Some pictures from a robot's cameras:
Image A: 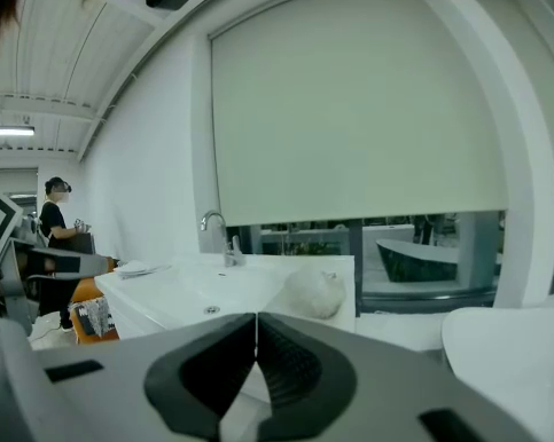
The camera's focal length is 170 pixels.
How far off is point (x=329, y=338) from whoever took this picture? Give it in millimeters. Relative to the camera, point (x=329, y=338) sits at a depth of 73 millimeters.
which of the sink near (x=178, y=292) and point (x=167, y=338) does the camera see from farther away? Measured from the camera, the farther of the sink near (x=178, y=292) and point (x=167, y=338) is the sink near (x=178, y=292).
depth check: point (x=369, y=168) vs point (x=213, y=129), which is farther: Between point (x=369, y=168) and point (x=213, y=129), the object deeper in the scene is point (x=213, y=129).
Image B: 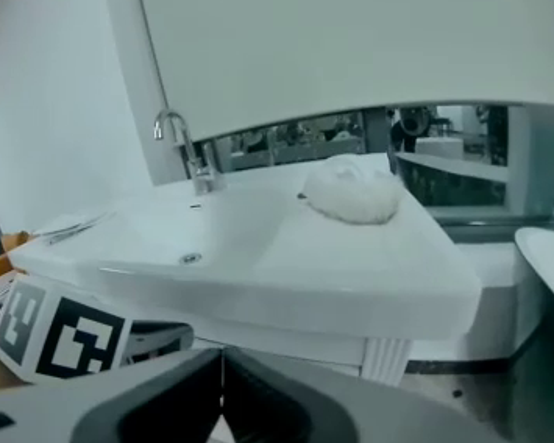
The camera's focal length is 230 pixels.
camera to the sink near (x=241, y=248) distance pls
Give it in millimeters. From the viewpoint of this photo, the sink near (x=241, y=248) is 311 millimeters away.
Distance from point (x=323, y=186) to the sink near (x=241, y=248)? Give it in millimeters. The 3D distance between the sink near (x=241, y=248) and point (x=323, y=186) comes to 186 millimeters.
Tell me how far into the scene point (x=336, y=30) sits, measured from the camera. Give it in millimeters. The distance from the camera to point (x=336, y=30) is 636 millimeters.
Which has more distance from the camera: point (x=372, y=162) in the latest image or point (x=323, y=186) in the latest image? Given point (x=323, y=186) in the latest image and point (x=372, y=162) in the latest image, the farther one from the lens is point (x=372, y=162) in the latest image.
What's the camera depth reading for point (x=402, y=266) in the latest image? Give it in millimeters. From the lens, point (x=402, y=266) in the latest image is about 213 millimeters away.
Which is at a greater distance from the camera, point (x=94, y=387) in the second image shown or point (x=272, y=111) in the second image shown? When point (x=94, y=387) in the second image shown and point (x=272, y=111) in the second image shown are compared by camera distance, the farther is point (x=272, y=111) in the second image shown.
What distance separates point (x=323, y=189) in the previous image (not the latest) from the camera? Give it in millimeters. Point (x=323, y=189) in the previous image (not the latest) has a depth from the camera of 808 millimeters.
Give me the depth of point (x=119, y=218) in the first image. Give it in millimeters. The photo places point (x=119, y=218) in the first image at a depth of 1362 millimeters.
